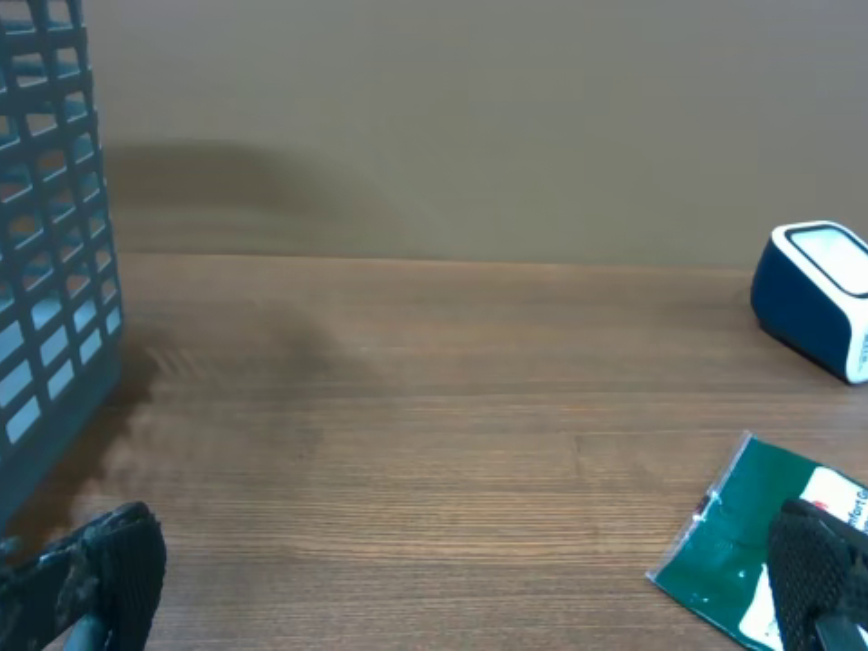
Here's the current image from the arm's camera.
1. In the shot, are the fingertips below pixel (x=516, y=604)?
no
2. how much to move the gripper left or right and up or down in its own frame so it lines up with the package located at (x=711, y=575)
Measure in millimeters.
right 120 and down 167
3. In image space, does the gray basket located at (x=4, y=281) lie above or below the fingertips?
above
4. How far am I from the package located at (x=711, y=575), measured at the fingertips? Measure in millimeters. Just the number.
246
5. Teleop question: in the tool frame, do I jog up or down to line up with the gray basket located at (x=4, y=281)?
down
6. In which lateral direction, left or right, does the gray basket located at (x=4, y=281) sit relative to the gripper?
left
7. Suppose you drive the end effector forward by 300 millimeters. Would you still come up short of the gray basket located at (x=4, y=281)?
no
